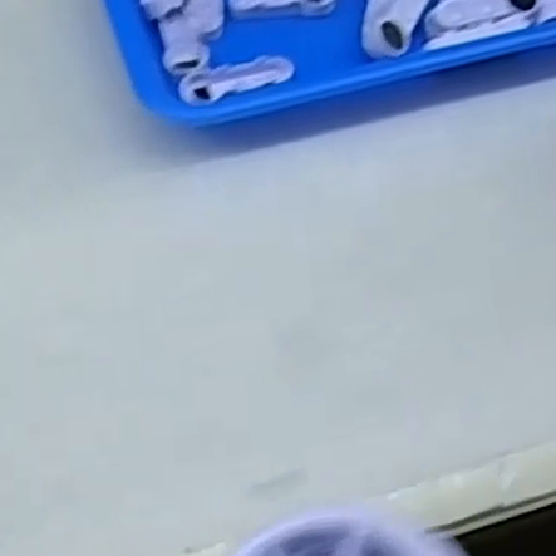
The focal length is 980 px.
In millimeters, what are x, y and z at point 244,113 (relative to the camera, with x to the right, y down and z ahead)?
(-15, -73, 427)

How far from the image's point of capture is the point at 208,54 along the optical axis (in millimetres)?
450

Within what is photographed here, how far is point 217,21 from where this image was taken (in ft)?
1.52

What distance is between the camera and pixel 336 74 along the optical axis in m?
0.44

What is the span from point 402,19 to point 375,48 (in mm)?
21

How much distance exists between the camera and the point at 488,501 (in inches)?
13.62

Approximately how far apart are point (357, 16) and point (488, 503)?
241 mm

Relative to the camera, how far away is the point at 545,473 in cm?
35.1

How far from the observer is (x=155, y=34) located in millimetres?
453

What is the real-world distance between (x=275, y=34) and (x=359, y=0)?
4.8cm

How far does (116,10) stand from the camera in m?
0.44

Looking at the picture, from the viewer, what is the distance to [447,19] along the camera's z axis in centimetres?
45.6

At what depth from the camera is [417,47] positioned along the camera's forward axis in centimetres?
45.4

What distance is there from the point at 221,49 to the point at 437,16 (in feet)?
0.34

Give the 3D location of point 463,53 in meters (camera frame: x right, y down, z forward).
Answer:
(0.086, -0.104, 0.447)

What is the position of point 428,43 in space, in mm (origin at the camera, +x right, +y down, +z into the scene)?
(70, -110, 452)
